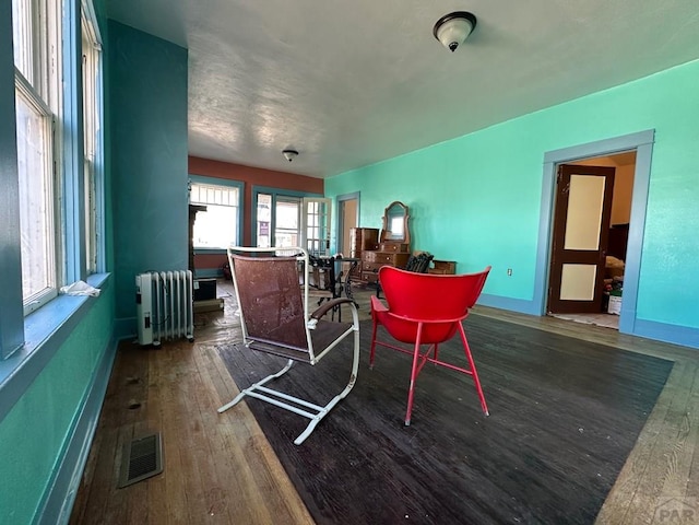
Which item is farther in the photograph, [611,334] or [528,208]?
[528,208]

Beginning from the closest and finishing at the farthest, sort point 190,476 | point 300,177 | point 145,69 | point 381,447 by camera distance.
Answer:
point 190,476, point 381,447, point 145,69, point 300,177

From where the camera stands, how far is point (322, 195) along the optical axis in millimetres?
8523

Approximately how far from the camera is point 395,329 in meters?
1.78

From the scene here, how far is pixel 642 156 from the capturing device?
314cm

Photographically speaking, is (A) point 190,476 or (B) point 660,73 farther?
(B) point 660,73

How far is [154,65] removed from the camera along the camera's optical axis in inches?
106

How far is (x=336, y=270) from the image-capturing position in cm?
747

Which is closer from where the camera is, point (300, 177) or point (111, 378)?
point (111, 378)

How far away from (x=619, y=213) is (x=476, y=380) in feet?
20.2

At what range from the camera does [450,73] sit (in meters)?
3.08

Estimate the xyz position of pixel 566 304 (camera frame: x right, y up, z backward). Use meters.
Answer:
(3.13, -0.61, -4.20)

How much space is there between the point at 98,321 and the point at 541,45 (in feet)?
13.5

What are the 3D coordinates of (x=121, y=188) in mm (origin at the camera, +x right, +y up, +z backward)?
(-2034, 658, -2596)

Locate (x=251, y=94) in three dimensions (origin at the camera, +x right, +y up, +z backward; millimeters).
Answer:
(-1235, 2118, -3672)

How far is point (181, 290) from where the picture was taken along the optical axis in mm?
2662

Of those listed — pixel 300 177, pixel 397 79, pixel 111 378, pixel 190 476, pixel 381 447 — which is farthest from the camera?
pixel 300 177

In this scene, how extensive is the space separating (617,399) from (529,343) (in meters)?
1.03

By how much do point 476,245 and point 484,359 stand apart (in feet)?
8.90

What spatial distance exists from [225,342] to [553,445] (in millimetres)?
2515

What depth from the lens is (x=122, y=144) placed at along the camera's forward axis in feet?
8.46

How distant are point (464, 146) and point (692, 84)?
2517 millimetres

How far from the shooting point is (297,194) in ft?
26.4
